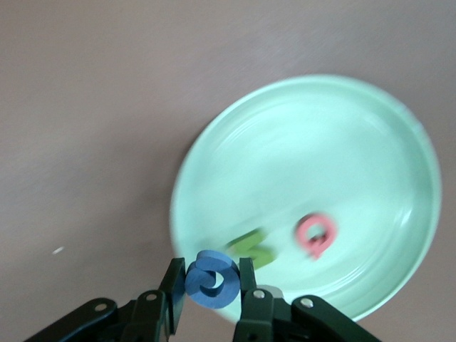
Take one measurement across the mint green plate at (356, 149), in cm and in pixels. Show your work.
True size ≈ 19.3 cm
Opposite edges: (193, 143), (435, 231)
Apparent size = sqrt((435 - 193)^2 + (231 - 143)^2) = 258 px
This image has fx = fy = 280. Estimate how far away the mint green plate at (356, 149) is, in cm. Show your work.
Depth = focal length * true size / apparent size = 280 * 19.3 / 258 = 20.9 cm
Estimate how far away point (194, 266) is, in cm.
14.9
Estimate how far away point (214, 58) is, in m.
0.201
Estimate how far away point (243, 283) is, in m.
0.128
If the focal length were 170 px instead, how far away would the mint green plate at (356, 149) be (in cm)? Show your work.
Depth = focal length * true size / apparent size = 170 * 19.3 / 258 = 12.7 cm
